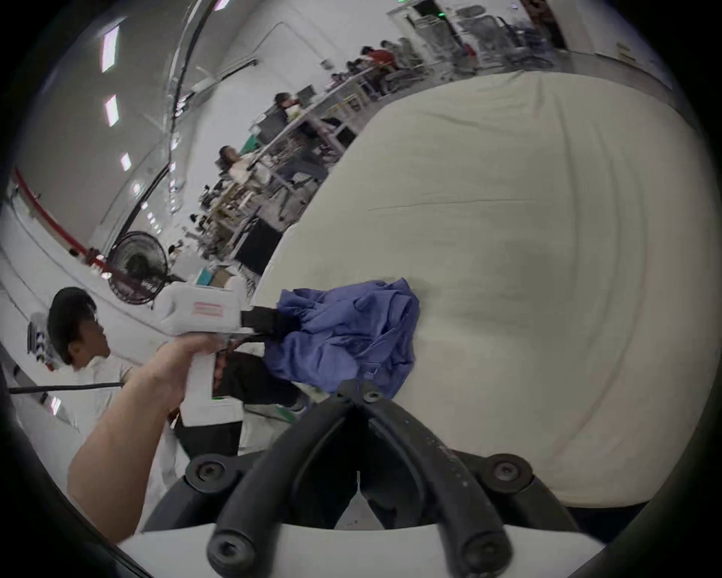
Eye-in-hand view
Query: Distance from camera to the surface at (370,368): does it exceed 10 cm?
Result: Yes
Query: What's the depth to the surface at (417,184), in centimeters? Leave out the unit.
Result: 45.5
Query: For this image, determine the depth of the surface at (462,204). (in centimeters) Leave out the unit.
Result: 35.2
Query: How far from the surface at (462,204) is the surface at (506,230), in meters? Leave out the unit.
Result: 0.108
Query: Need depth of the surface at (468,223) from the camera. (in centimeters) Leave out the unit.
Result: 32.7
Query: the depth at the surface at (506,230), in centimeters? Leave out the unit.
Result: 27.8
